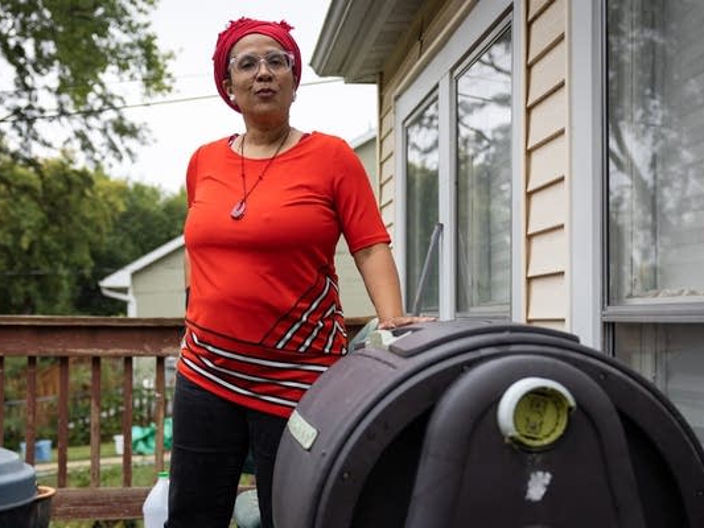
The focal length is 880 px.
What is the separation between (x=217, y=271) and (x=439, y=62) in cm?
263

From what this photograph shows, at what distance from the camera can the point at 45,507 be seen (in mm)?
1901

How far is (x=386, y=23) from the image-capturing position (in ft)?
16.0

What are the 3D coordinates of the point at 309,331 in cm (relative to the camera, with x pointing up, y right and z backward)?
(-14, -9, -184)

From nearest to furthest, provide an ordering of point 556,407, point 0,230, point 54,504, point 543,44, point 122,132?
point 556,407
point 543,44
point 54,504
point 122,132
point 0,230

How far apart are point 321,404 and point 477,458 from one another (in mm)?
315

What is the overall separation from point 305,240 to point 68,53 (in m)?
15.3

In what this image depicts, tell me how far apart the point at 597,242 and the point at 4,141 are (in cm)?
1613

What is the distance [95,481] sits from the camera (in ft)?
12.6

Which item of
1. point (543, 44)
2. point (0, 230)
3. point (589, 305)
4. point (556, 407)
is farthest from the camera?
point (0, 230)

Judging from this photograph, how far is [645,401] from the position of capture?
126cm

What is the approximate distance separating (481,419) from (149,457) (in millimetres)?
13166

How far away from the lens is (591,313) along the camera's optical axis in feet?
7.63

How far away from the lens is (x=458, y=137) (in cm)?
397

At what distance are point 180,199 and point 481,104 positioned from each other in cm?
4421

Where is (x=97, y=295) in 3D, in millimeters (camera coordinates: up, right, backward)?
(-1301, -10683, -37152)

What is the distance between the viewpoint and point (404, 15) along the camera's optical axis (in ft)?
15.7

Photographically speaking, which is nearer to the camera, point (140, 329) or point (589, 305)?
point (589, 305)

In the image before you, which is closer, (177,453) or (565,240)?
(177,453)

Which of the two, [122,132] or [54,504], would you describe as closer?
[54,504]

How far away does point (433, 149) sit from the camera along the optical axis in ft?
14.7

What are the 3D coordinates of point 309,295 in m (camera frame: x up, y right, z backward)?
(-0.07, -0.09, -1.85)

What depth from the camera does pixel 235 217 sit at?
1.83 metres
